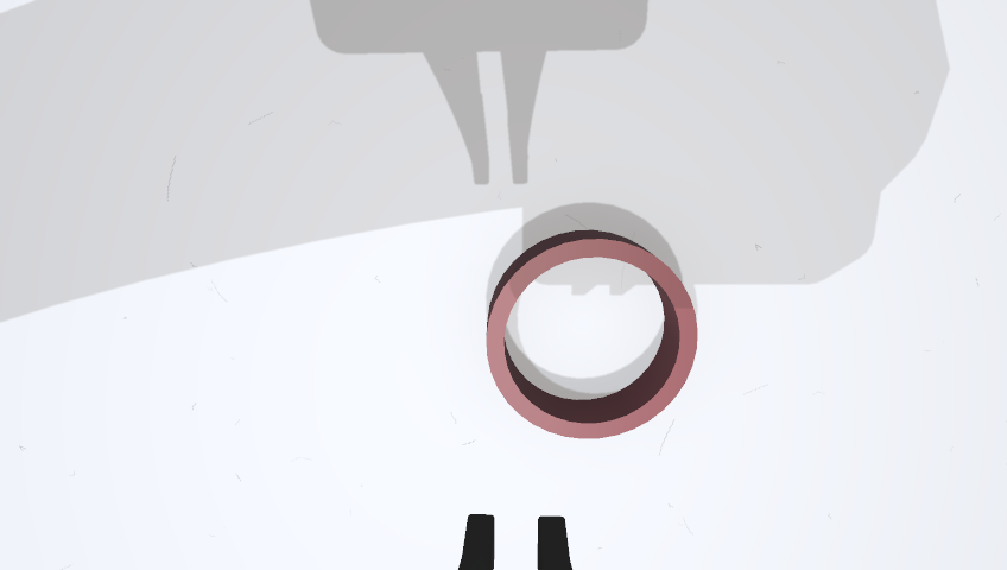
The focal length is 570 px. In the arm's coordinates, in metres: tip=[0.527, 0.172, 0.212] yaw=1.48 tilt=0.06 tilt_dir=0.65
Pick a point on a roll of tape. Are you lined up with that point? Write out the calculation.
Roll of tape: at (627, 399)
Going straight down, the gripper lands at: (506, 332)
Error right in the picture ~ 0.057 m
Error up in the picture ~ -0.028 m
Picture right, in the arm's axes = (cos(yaw), sin(yaw)) = (cos(1.48), sin(1.48)) = (0.091, 0.996)
Picture up, in the arm's axes = (-sin(yaw), cos(yaw)) = (-0.996, 0.091)
Move = error right * picture right + error up * picture up = 0.057 * (0.091, 0.996) + (-0.028) * (-0.996, 0.091) = (0.033, 0.054) m
New position = tip + move = (0.527, 0.172) + (0.033, 0.054) = (0.560, 0.226) m
Distance to move = sqrt(0.033**2 + 0.054**2) = 0.063 m
Lined up (within 0.02 m)? 0.063 >= 0.02, so no
